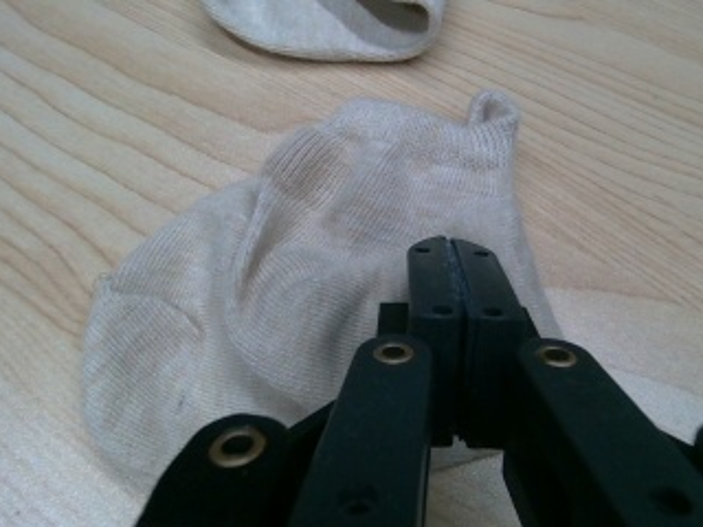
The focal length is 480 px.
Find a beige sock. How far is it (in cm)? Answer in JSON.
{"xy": [231, 321], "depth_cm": 9.1}
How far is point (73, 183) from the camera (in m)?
0.124
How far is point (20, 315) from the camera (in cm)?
10.7
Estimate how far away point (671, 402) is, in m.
0.110
